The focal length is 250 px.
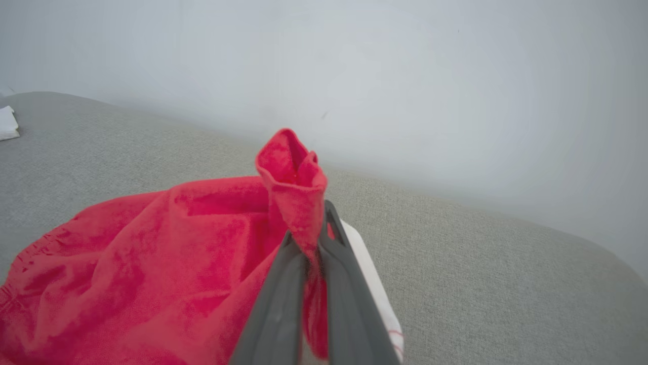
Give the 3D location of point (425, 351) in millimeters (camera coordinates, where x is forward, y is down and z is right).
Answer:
(207, 144, 87)

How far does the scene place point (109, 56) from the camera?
18.62 inches

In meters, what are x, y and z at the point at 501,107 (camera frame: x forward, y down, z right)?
(0.353, -0.106, 0.259)

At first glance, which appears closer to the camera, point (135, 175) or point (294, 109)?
point (135, 175)

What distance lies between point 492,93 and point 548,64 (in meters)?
0.069

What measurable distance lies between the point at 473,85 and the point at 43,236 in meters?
0.517

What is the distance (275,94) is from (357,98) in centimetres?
14.4

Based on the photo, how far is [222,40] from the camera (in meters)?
0.399

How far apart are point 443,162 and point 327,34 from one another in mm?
281

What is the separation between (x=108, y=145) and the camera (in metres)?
0.318

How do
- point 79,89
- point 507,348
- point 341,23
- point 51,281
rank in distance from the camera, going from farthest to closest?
point 79,89 → point 341,23 → point 507,348 → point 51,281

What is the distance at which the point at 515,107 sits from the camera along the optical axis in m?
0.348

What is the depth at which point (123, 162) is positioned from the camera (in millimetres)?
299

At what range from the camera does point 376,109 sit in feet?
1.328

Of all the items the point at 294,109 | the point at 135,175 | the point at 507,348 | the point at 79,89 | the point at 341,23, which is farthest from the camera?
the point at 79,89

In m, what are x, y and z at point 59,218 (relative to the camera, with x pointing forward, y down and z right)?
(0.229, 0.036, -0.252)

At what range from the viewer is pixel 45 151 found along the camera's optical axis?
0.291m

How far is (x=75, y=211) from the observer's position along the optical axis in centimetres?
23.7

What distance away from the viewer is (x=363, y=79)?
0.381 meters

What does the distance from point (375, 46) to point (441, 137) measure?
0.178 meters

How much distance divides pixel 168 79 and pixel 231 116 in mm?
135

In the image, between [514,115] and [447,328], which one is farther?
[514,115]

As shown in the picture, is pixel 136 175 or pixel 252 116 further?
pixel 252 116
